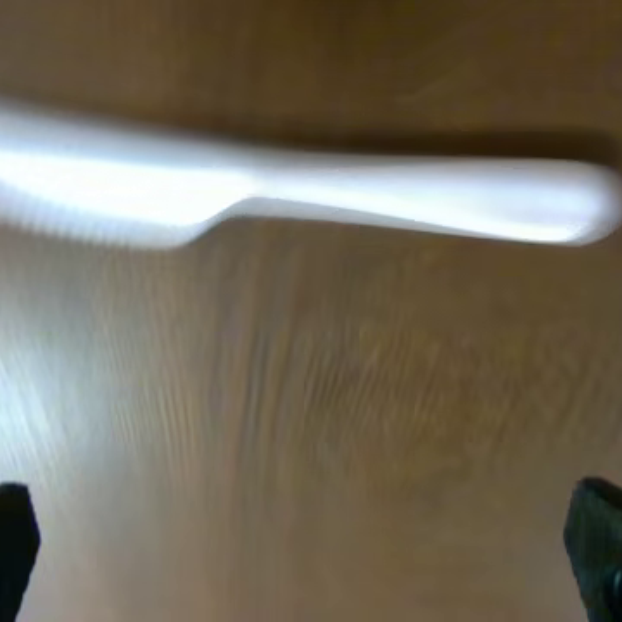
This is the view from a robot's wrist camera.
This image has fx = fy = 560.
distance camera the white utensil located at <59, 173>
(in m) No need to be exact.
I'd say 0.13 m.
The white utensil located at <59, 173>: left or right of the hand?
That's left.
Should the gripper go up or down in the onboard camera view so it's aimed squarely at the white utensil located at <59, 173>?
Up, in its own frame.
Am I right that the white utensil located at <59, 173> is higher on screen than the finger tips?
Yes.
